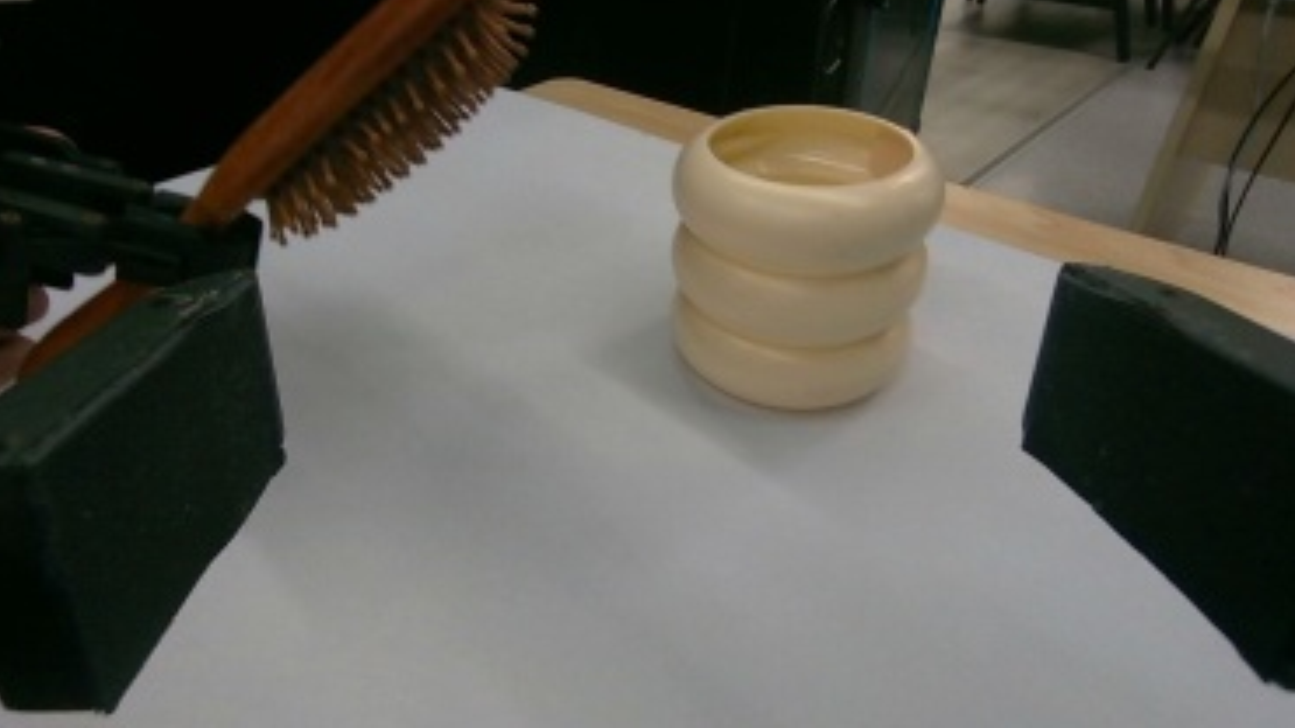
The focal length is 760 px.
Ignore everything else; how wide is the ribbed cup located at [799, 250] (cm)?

Around 9.7 centimeters, I'd say.

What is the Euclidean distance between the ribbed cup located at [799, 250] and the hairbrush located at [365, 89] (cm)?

About 15.4 centimeters, straight-line.

